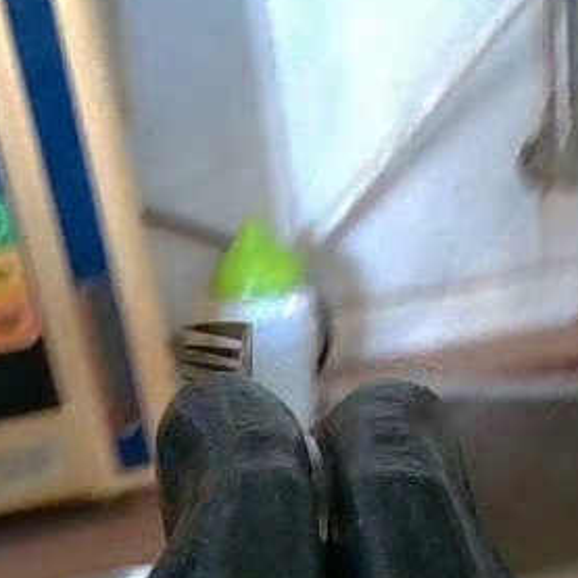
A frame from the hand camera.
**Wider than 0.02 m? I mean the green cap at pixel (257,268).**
Yes.

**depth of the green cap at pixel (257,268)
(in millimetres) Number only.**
416

